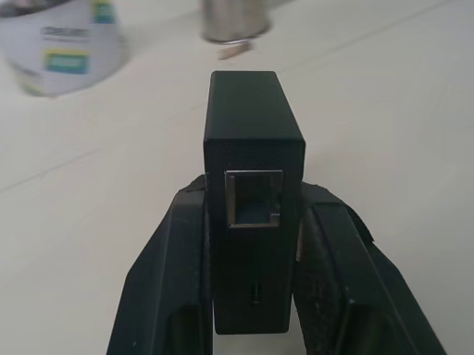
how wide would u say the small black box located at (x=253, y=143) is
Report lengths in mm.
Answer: 19 mm
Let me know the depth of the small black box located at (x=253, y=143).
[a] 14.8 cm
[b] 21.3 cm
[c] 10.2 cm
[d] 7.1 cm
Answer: d
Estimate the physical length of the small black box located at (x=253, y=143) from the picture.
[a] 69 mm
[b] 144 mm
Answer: a
